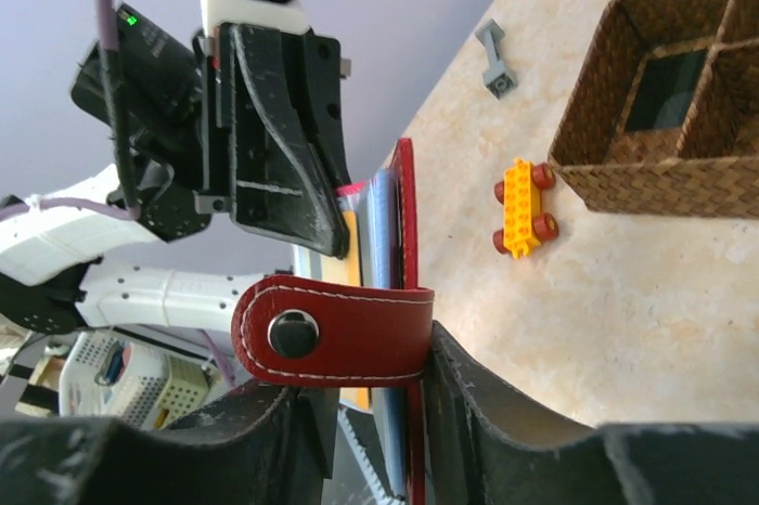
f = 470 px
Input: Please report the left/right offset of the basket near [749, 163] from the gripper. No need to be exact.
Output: right: 226mm
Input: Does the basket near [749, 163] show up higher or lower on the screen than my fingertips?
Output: higher
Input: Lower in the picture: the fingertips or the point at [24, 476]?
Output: the point at [24, 476]
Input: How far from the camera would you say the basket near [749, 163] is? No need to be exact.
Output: 285mm
